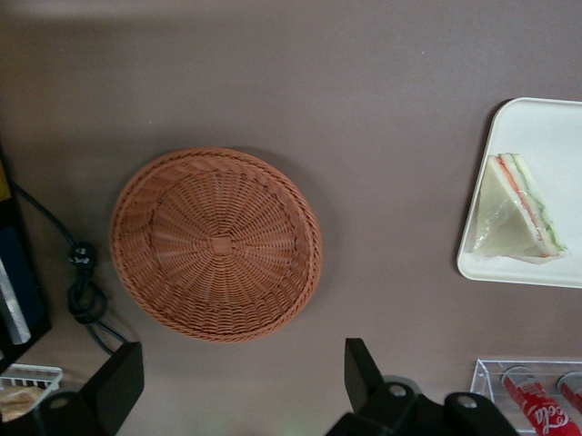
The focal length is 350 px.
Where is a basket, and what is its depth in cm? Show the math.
Pixel: (216, 235)
Edge pixels: (111, 245), (321, 245)
Apparent size = 321 - 111 = 210 px
Real size ≈ 29.0 cm
Distance from the camera = focal length × real size / apparent size = 350 × 29.0 / 210 = 48.3 cm
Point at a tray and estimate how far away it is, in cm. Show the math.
Pixel: (540, 129)
Edge pixels: (518, 282), (532, 98)
Apparent size = √((532 - 518)² + (282 - 98)²) = 185 px
Real size ≈ 27.2 cm
Distance from the camera = focal length × real size / apparent size = 350 × 27.2 / 185 = 51.5 cm
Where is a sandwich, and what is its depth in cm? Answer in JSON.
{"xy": [516, 229], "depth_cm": 44.2}
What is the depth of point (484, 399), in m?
0.097
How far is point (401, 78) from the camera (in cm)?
45.3
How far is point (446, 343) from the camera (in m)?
0.593
